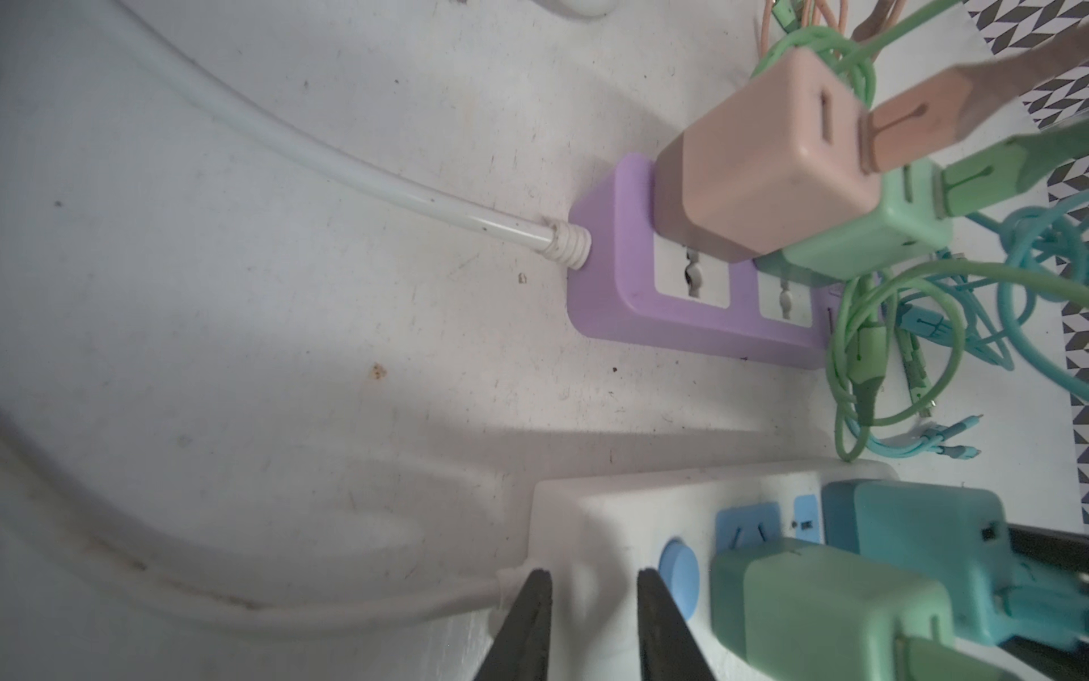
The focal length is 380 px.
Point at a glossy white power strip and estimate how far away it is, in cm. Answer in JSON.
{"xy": [613, 507], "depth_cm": 10.1}
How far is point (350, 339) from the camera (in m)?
0.102
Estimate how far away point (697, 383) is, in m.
0.164
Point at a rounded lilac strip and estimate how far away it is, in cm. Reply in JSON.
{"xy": [624, 307], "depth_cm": 11.4}
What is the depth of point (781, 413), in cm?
19.1
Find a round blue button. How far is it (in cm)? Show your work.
Pixel: (678, 569)
Opposite edges: (666, 544), (697, 601)
Span in the image = sqrt((697 - 666)^2 + (601 - 544)^2) = 65 px
Physical span: about 1.7 cm
Depth = focal length * physical span / span in the image = 380 * 1.7 / 65 = 9.9 cm
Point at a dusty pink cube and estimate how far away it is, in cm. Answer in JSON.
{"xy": [760, 165], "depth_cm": 8.8}
